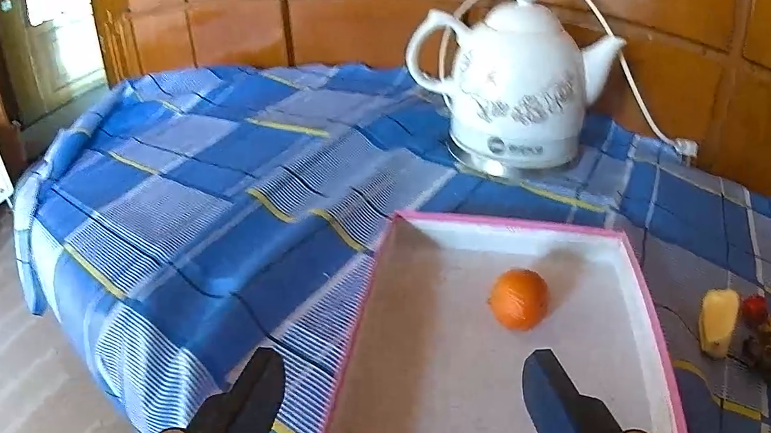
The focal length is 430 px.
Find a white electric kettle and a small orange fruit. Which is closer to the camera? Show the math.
White electric kettle: at (518, 88), depth ~ 37.4 cm
Small orange fruit: at (518, 294), depth ~ 25.1 cm
Compare the depths: 25.1 < 37.4
Answer: small orange fruit
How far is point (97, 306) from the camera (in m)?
0.297
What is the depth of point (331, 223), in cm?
34.6
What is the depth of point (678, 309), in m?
0.268
